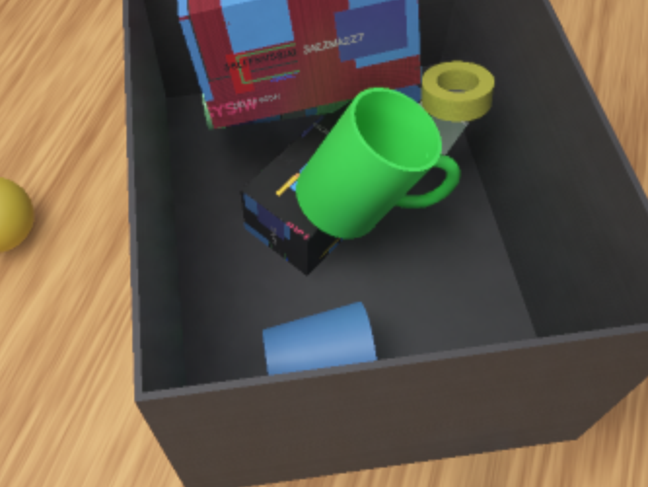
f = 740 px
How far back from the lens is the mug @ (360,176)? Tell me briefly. The mug @ (360,176) sits about 52.5 centimetres away.
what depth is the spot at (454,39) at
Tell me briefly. Around 72.6 centimetres.
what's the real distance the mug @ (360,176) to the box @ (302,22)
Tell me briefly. About 11.6 centimetres.
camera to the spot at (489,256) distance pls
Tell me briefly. Around 66.9 centimetres.
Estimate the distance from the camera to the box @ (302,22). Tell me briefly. I'd say 51.1 centimetres.
